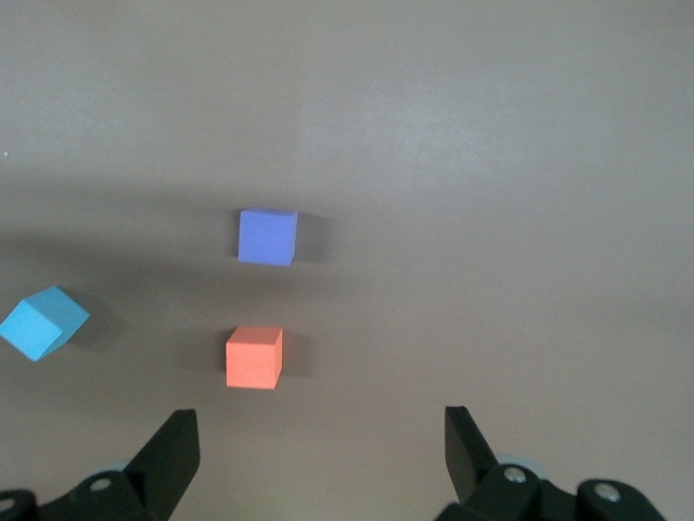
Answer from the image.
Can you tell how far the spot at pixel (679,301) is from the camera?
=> 567 mm.
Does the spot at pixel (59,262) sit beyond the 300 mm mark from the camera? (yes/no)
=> Yes.
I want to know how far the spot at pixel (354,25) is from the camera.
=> 493 mm.
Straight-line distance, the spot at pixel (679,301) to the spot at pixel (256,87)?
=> 626 mm.
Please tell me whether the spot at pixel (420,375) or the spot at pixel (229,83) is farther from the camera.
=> The spot at pixel (420,375).
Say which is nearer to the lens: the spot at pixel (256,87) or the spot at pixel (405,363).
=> The spot at pixel (256,87).
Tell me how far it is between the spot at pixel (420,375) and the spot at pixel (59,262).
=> 523 mm.
